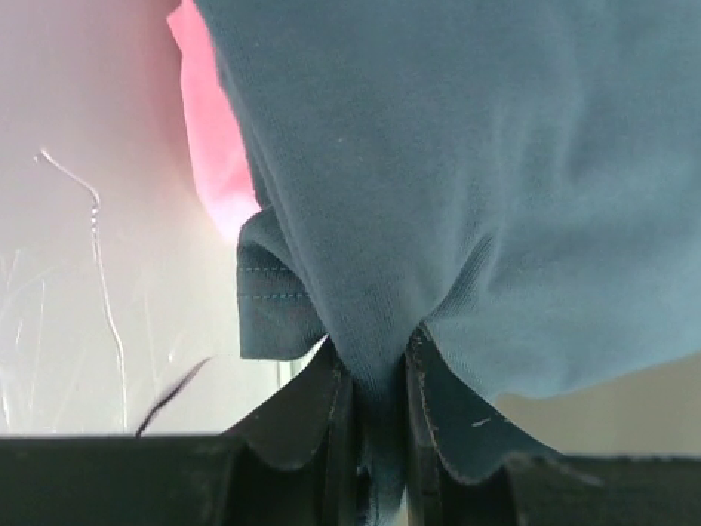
Work out how far point <190, 25> is from the camera's viewpoint. I need it in centimetres. No need to be exact. 24 centimetres
Tell me: point <271, 234> or point <37, 132>, which is nearer the camera? point <271, 234>
Between point <279, 134> and point <113, 476>, which is further from where the shot was taken? point <279, 134>
Judging by depth only, is point <362, 442> nearer to the viewer than point <168, 150>? yes
